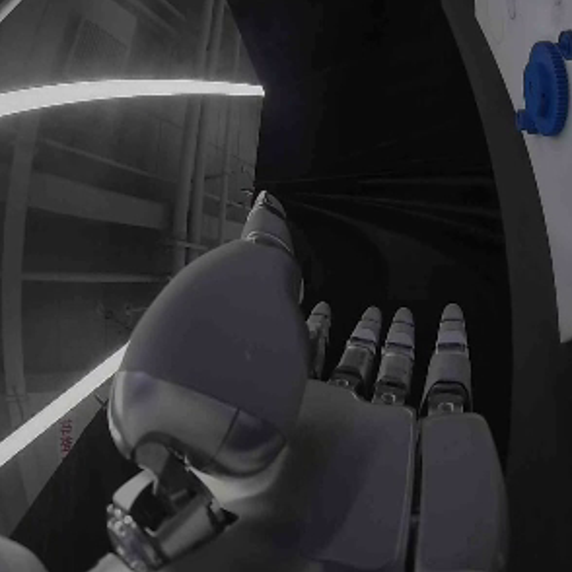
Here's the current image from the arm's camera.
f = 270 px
Estimate how far from the lens the spot at pixel (x=308, y=96) is.
[A] 3.42 metres
[B] 2.26 metres
[C] 1.49 metres
Answer:
[C] 1.49 metres
Need to know if the spot at pixel (x=115, y=168) is further from the camera than the spot at pixel (x=481, y=242).
[A] Yes
[B] No
Answer:
[A] Yes
Camera-to-spot at pixel (x=137, y=20) range?
[A] 0.71 metres
[B] 1.49 metres
Answer:
[B] 1.49 metres
Is the spot at pixel (x=121, y=265) nearer than 4 metres to the camera or not?
[A] No
[B] Yes
Answer:
[B] Yes
Distance of the spot at pixel (x=72, y=107) from camera < 0.8 metres?
[A] No
[B] Yes
Answer:
[A] No
How far is the spot at pixel (x=86, y=2) from me, looking through this camera?
[A] 1.11 metres
[B] 0.58 metres
Answer:
[A] 1.11 metres
What's the as-the-crow-flies distance from the spot at pixel (x=121, y=265) to the spot at pixel (x=86, y=2)?
[A] 0.85 metres
[B] 1.20 metres
[C] 0.60 metres
[D] 1.70 metres
Answer:
[D] 1.70 metres
Now find how far the spot at pixel (x=481, y=242) is from the spot at pixel (x=115, y=168).
[A] 1.09 metres
[B] 2.34 metres
Answer:
[B] 2.34 metres
